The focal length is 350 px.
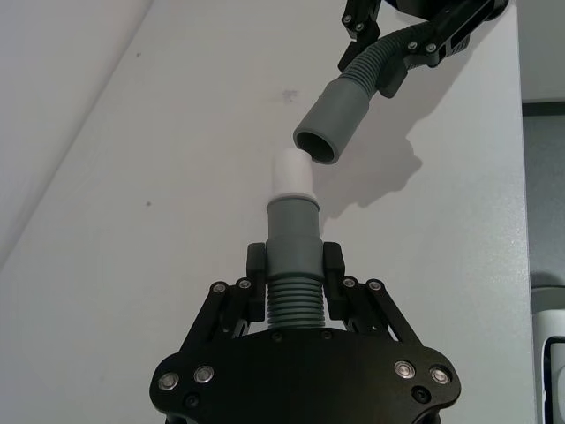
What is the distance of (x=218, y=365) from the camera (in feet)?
0.316

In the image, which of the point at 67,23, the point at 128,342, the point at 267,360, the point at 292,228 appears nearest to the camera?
the point at 267,360

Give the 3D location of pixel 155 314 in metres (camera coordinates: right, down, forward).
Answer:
(-0.094, 0.076, 0.259)

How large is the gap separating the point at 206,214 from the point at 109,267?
0.092 metres

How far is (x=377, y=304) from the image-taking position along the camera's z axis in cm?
13.0

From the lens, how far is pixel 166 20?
0.536m

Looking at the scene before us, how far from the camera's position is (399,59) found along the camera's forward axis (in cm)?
17.9

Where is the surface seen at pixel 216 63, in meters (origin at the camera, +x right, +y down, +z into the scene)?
(-0.083, -0.191, 0.440)

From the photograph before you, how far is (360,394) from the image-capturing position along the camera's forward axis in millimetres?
89

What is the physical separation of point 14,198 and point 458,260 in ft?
1.400

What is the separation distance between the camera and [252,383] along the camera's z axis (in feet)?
0.301

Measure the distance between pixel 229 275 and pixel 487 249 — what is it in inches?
7.45

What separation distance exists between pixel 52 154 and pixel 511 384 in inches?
18.58

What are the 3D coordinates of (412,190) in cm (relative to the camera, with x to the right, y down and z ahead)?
(10.7, -1.9, 28.3)

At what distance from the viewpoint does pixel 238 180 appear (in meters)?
0.322

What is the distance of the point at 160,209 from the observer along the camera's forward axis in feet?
1.041

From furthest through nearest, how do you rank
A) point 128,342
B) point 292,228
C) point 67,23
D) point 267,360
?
point 67,23
point 128,342
point 292,228
point 267,360

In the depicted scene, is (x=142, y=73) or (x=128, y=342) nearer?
(x=128, y=342)

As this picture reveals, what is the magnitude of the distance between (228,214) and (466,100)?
0.250 meters

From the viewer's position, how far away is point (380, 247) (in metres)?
0.259

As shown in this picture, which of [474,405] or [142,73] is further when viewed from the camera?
[142,73]

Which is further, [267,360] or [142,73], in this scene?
[142,73]

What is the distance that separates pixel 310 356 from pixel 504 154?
0.909 feet
